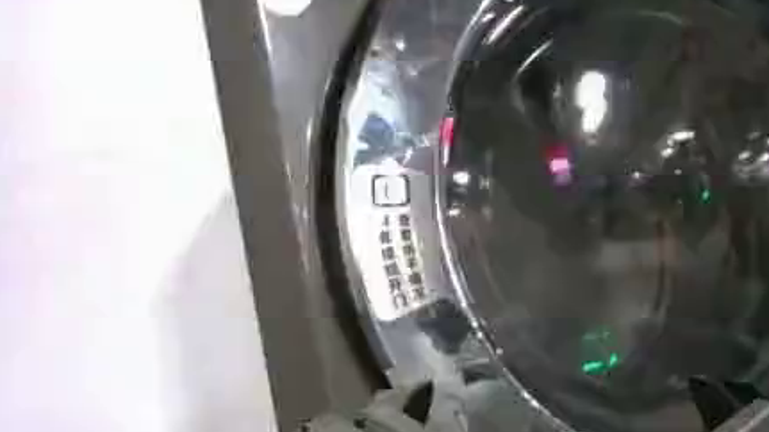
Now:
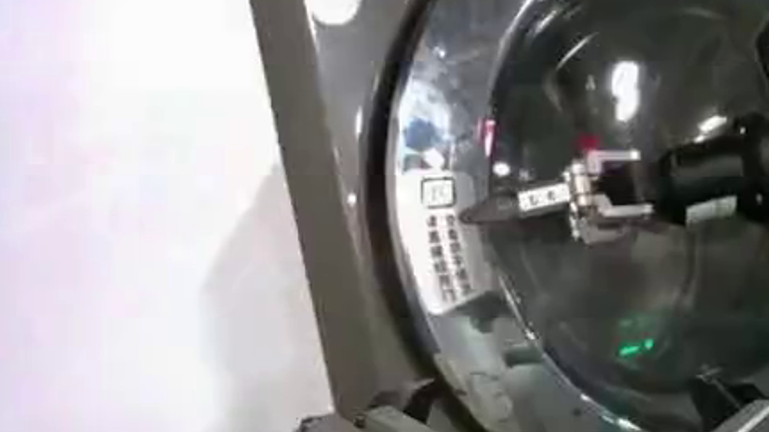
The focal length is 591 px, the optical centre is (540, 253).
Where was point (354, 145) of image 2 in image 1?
[304, 143]
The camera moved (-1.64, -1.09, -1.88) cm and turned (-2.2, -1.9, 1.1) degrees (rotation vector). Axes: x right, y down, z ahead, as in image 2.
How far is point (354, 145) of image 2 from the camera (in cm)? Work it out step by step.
Same point in image 1: (304, 143)
Lens distortion: small
Corrected for the turn = (304, 143) rotated by (2.2, 1.9, -1.1) degrees = (322, 125)
Disparity in x = 322 - 354 = -32 px
Pixels from centre = 322 - 540 = -218 px
Depth = (focal length * move right - pixels from centre * move ahead) / disparity = (591 * (-1.64) - (-218) * (-1.88)) / (-32) = (-969.24 - 409.84) / (-32) = -1379.08 / (-32) = 43.1 cm
